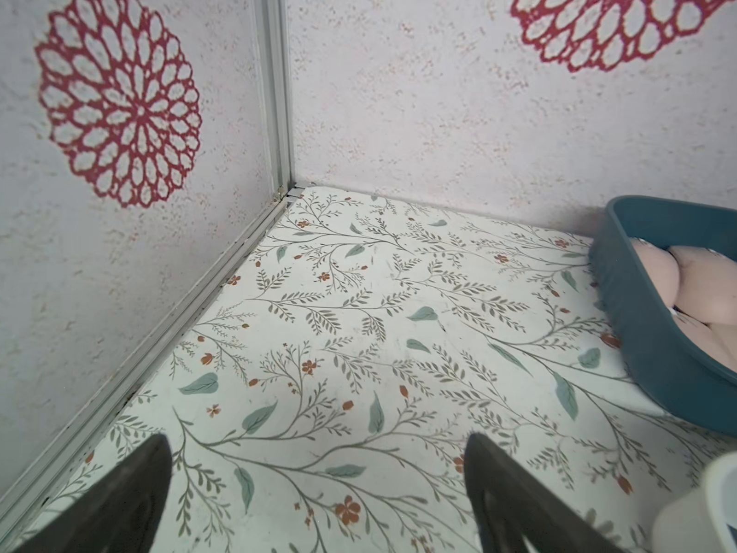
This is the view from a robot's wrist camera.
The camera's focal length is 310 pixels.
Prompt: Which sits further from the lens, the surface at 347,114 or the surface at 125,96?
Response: Of the surface at 125,96 and the surface at 347,114, the one sitting further away is the surface at 347,114.

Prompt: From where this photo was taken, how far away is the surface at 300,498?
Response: The photo places the surface at 300,498 at a depth of 20.6 cm.

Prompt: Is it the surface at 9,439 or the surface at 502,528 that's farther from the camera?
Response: Between the surface at 9,439 and the surface at 502,528, the one lying at greater depth is the surface at 9,439.

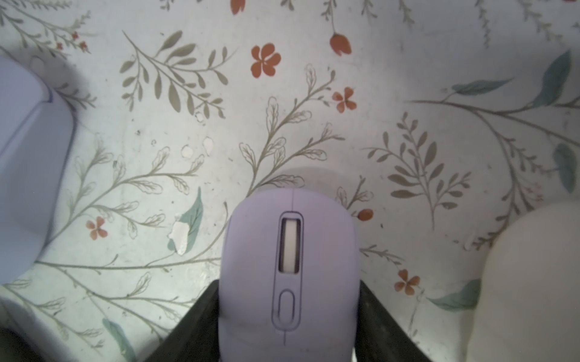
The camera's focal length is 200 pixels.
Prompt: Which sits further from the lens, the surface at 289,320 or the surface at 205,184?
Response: Of the surface at 205,184 and the surface at 289,320, the one sitting further away is the surface at 205,184.

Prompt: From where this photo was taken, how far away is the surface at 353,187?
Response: The photo places the surface at 353,187 at a depth of 10.7 cm.

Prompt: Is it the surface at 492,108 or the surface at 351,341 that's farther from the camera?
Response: Between the surface at 492,108 and the surface at 351,341, the one lying at greater depth is the surface at 492,108.

